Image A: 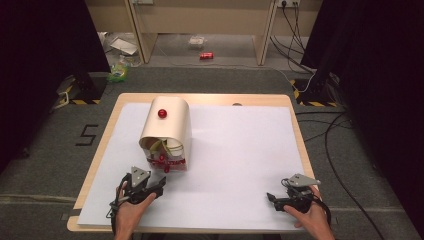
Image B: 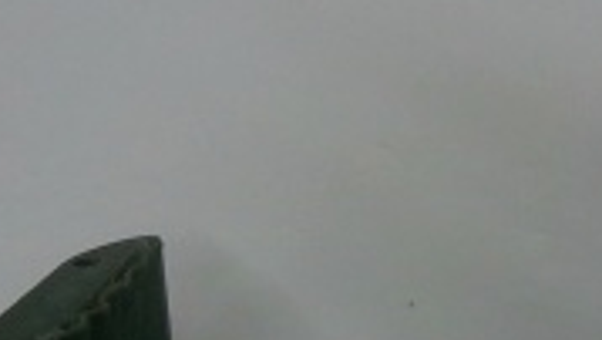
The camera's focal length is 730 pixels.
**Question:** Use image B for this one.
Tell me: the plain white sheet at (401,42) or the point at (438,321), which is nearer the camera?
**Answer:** point at (438,321)

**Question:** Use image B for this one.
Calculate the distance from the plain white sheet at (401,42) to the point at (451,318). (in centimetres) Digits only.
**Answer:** 6.0

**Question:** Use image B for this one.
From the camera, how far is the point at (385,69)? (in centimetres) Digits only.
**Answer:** 15.4

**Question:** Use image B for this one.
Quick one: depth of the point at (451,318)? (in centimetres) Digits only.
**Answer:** 13.2

